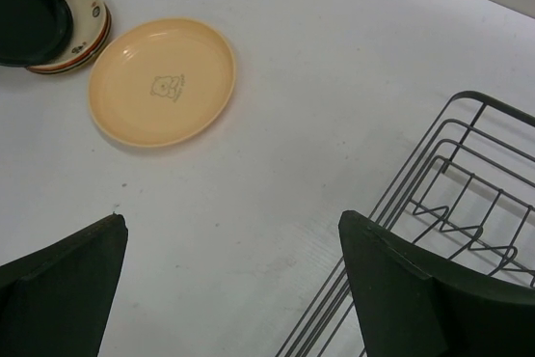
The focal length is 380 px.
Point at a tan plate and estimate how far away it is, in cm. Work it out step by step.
Location: (161, 82)
Edge pixels: (90, 82), (233, 82)
Size in pixels = 233 - 90 = 143 px
Physical size ≈ 19.5 cm
Depth = focal length * physical size / size in pixels = 380 * 19.5 / 143 = 51.8 cm
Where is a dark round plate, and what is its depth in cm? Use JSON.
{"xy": [7, 9], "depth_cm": 51.7}
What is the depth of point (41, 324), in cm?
8.8
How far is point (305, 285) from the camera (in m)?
0.404
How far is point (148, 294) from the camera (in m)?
0.420
